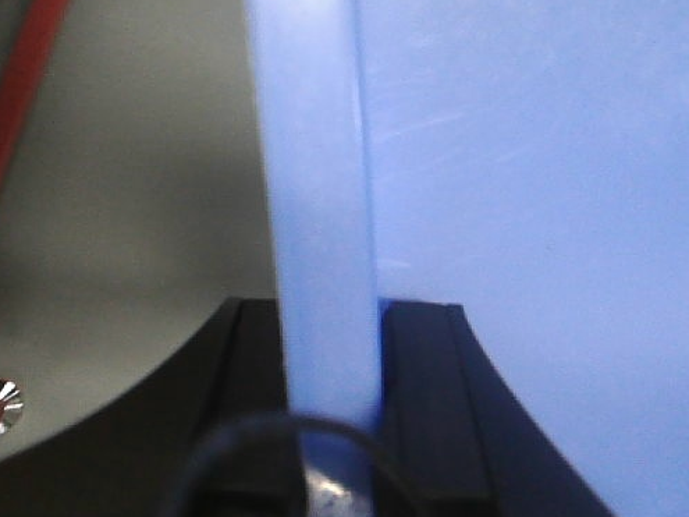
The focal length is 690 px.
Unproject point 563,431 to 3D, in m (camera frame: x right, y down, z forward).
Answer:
(0.048, 0.038, 0.157)

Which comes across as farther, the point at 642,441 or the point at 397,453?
the point at 642,441

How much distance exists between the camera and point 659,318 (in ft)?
0.494

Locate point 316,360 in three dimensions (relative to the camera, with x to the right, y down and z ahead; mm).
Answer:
(-3, 12, 85)

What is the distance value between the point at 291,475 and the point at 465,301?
0.077 m

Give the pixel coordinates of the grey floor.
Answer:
[164, 149]

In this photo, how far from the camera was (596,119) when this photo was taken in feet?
0.437

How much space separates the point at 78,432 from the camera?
7.6cm

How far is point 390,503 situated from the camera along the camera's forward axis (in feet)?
0.255

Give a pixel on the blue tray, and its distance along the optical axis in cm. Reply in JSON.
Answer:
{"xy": [567, 177], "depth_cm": 13.8}

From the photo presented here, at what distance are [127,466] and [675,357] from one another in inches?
4.92

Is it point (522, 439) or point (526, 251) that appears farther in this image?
point (526, 251)

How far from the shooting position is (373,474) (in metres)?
0.083

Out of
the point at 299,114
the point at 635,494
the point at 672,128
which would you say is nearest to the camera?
the point at 299,114

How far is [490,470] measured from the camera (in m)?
0.075

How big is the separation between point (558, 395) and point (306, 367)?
0.089 meters

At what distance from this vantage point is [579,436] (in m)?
0.158

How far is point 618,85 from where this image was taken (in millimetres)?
131
